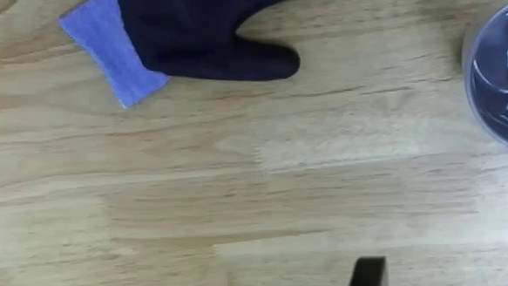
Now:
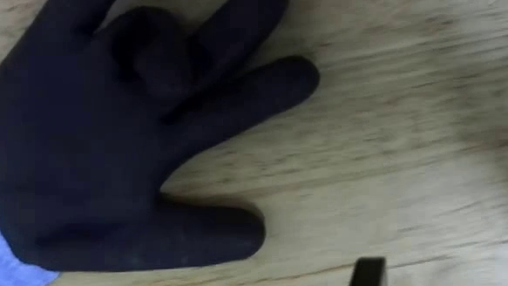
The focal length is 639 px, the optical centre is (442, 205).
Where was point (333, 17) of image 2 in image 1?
out of view
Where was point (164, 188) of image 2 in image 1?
[238, 31]
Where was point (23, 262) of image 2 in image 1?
[148, 69]
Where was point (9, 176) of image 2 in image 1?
[146, 13]
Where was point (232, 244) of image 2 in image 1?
[280, 67]
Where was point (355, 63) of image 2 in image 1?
out of view
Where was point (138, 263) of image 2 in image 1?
[222, 75]
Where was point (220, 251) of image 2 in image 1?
[272, 71]
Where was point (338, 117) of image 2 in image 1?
out of view
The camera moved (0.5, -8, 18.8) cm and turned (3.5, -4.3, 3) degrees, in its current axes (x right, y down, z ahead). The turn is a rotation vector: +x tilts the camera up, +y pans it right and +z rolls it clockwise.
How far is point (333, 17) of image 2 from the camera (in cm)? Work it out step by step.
In image 1: out of view, so can't triangulate
Depth by eye: about 25.6 cm
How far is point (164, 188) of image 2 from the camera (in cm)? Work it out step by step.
In image 1: (238, 31)
Lens distortion: small
Without the rotation = (238, 31) rotated by (-3.5, 4.3, -3) degrees = (285, 85)
Parallax in x = 285 - 164 = 121 px
Pixels from centre = 285 - 442 = -157 px
Depth = (focal length * move right - pixels from centre * move ahead) / parallax = (639 * 0.5 - (-157) * 18.8) / 121 = (319.5 - (-2951.6)) / 121 = 3271.1 / 121 = 27.0 cm
